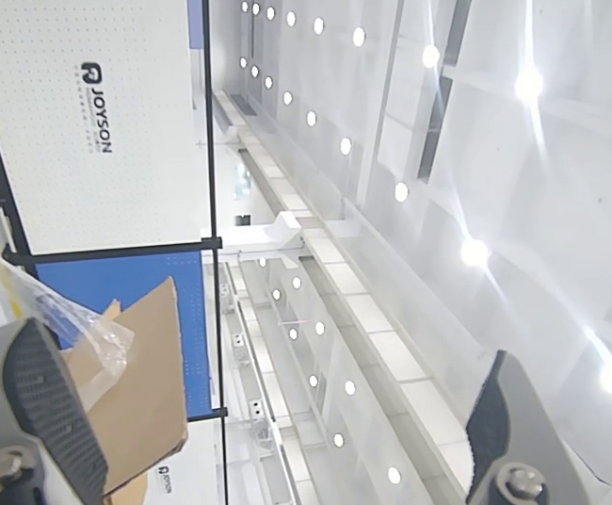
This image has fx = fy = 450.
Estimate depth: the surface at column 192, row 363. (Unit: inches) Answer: roughly 120.9 inches
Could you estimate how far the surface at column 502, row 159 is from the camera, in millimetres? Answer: roughly 7923 millimetres
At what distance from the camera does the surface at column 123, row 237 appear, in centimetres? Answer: roughly 250.5 centimetres
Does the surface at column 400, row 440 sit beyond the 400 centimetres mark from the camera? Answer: yes
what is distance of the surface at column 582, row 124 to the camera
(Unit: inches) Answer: roughly 263.1 inches
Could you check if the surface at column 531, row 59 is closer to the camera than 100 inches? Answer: no
